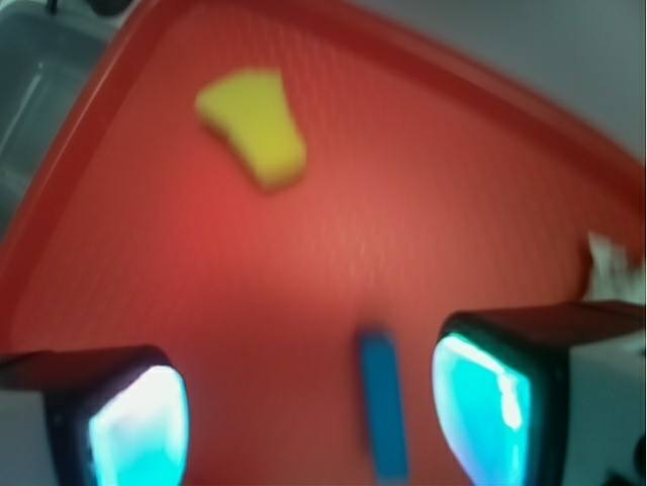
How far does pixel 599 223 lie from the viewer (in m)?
0.188

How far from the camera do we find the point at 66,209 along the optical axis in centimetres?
20.8

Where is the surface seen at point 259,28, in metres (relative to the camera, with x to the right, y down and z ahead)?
(-0.032, -0.144, 0.213)

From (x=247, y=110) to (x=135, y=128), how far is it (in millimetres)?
75

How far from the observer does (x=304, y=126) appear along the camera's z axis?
0.205 m

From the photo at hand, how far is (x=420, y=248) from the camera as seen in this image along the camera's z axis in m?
0.194

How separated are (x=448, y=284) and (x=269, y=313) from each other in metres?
0.105

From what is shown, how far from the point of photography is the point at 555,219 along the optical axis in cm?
19.1

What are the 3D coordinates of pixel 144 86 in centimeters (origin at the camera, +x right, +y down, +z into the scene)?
(-10.8, -10.7, 21.4)

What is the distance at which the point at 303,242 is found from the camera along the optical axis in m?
0.198

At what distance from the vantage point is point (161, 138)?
0.687 ft

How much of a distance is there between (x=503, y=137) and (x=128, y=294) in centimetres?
24.9

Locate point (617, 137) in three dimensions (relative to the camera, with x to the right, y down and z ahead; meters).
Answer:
(0.200, -0.071, 0.193)

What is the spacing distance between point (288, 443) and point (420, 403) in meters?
0.078

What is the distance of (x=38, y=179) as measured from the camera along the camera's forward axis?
0.193 m

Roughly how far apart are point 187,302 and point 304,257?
7.5 centimetres

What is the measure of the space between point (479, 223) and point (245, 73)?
17.2 centimetres

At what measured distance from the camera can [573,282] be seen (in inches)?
7.33
